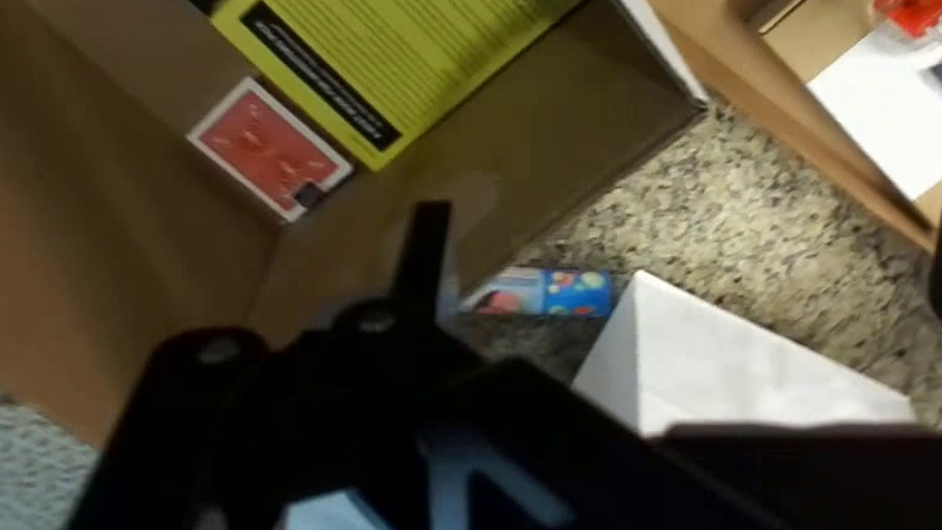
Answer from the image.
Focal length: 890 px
To drag the red flat pack toward the middle of the image, which side of it do you hold, left or right? -> right
To keep the red flat pack in the shot while discarding one half, right or left, which half goes? -> right
